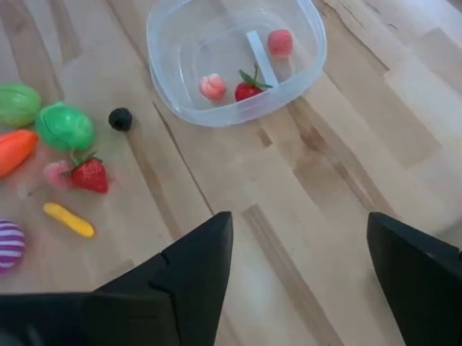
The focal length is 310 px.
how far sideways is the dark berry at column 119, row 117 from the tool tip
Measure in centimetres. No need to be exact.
left: 18 cm

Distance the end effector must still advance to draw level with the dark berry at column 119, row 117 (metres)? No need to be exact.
0.23 m

